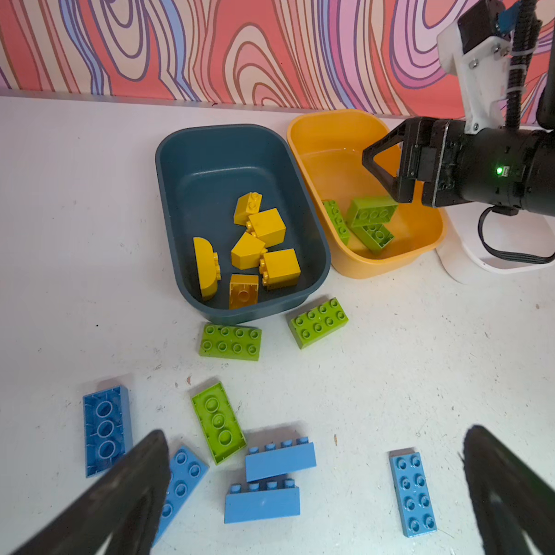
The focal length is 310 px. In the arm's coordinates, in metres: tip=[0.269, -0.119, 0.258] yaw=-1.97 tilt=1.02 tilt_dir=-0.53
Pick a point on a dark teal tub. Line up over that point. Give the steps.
Dark teal tub: pixel (202, 139)
Going straight down, the gripper lands at: (258, 467)
Offset right in the image ≈ -0.103 m
Offset up in the image ≈ 0.347 m
Image right, in the arm's axes = (cos(yaw), sin(yaw)) = (cos(-1.97), sin(-1.97)) = (-0.389, -0.921)
Image up, in the arm's axes = (-sin(yaw), cos(yaw)) = (0.921, -0.389)
Move = offset right * image right + offset up * image up = -0.103 * (-0.389, -0.921) + 0.347 * (0.921, -0.389) = (0.360, -0.040) m
Goal = tip + move = (0.269, -0.119) + (0.360, -0.040) = (0.629, -0.159) m
Length of the move = sqrt(0.360^2 + (-0.040)^2) = 0.362 m
Lined up before moving (within 0.02 m)? 0.362 >= 0.02, so no
